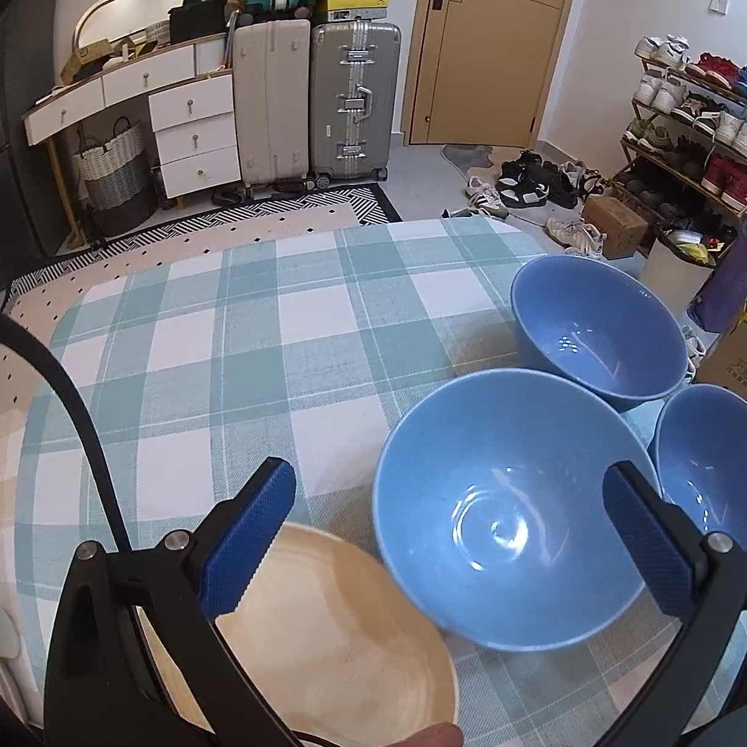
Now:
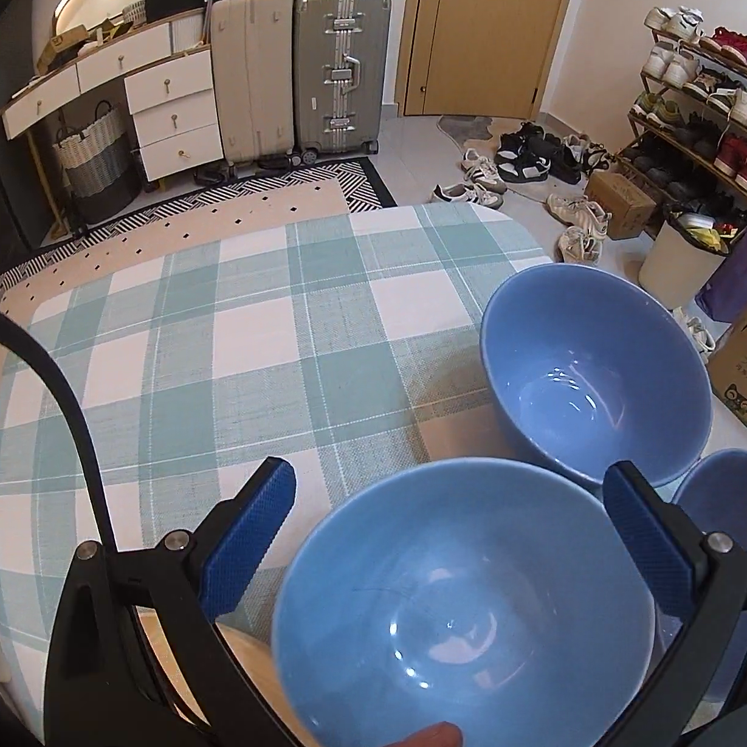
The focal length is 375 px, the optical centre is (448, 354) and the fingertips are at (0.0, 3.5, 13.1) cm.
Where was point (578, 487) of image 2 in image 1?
[596, 396]
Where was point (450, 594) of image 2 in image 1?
[492, 505]
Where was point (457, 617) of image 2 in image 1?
[498, 523]
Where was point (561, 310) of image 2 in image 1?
[572, 291]
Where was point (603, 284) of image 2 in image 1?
[605, 272]
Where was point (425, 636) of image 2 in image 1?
[472, 534]
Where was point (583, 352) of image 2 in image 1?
[586, 325]
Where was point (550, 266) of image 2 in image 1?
[561, 257]
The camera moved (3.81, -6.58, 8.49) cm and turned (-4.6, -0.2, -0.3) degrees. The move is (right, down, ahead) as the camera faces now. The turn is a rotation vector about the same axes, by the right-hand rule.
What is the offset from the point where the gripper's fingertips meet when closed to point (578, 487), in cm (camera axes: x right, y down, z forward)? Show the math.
Match in image 1: (596, 396)
Lens distortion: too large to triangulate
Estimated depth: about 18.6 cm
Right of the camera: about 7.1 cm
Down from the camera: about 7.3 cm
From the fingertips = (right, down, depth) - fingertips = (7.1, 7.3, 18.6) - (0.0, 3.5, 13.1) = (7.1, 3.8, 5.5) cm
Between the fingers? no
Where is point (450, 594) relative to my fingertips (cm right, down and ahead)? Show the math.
Match in image 1: (492, 505)
Lens distortion: too large to triangulate
Estimated depth: about 21.7 cm
Right of the camera: about 0.1 cm
Down from the camera: about 16.4 cm
From the fingertips = (right, down, depth) - fingertips = (0.1, 16.4, 21.7) - (0.0, 3.5, 13.1) = (0.1, 12.9, 8.6) cm
Between the fingers? no
